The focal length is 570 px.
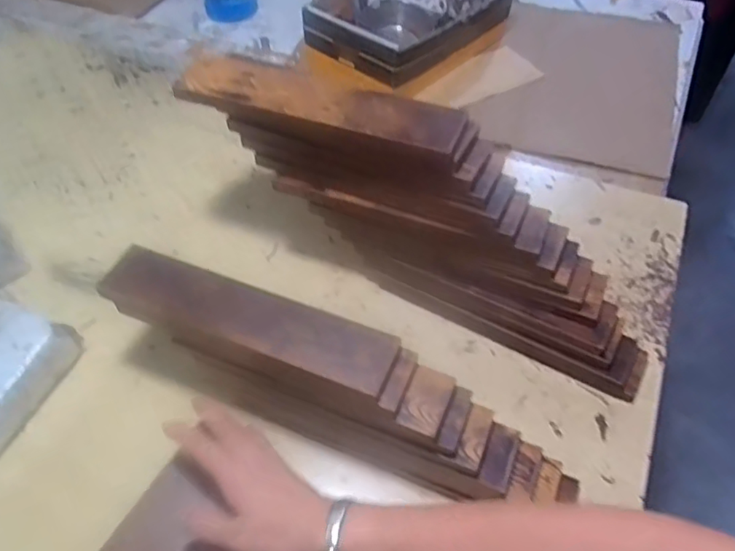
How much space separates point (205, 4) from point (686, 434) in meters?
1.68

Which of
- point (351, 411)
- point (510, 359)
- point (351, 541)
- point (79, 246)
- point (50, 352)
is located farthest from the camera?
point (79, 246)

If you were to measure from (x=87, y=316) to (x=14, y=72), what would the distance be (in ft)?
1.85

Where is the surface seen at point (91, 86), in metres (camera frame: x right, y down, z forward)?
(-0.468, -0.317, 0.949)

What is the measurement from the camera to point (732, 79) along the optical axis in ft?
7.77

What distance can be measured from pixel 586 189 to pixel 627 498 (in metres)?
0.44

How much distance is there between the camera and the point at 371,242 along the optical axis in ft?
2.09

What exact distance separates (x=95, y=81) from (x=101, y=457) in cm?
67.9

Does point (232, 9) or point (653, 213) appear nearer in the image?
point (653, 213)

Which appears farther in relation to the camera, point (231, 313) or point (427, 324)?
point (427, 324)

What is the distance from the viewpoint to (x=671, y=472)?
1.63 meters

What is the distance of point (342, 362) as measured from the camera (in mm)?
472

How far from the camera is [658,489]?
1.60m

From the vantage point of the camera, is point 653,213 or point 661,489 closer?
point 653,213

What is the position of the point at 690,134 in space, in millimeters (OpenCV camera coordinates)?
(1321, -572, 2503)

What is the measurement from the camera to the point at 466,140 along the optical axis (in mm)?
541

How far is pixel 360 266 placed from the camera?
0.72m

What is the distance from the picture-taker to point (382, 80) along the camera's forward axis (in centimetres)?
93.7

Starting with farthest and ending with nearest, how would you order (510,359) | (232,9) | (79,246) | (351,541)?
(232,9)
(79,246)
(510,359)
(351,541)

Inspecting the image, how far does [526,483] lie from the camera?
0.50 metres

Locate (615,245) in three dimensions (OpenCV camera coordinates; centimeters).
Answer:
(31.5, -3.6, 76.1)

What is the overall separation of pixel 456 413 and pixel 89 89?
829mm

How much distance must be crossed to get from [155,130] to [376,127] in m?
0.50
